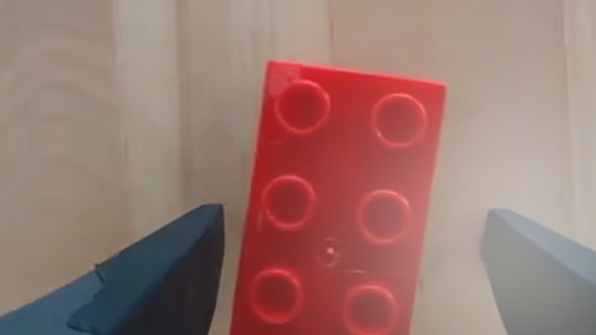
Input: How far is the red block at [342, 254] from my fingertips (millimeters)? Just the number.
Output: 18
